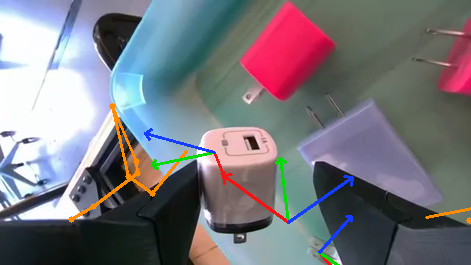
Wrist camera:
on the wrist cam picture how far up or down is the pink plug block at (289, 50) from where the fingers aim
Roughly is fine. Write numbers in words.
up two inches
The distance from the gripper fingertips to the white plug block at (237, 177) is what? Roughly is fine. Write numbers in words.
one inch
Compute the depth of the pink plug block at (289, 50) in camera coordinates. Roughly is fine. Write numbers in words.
five inches
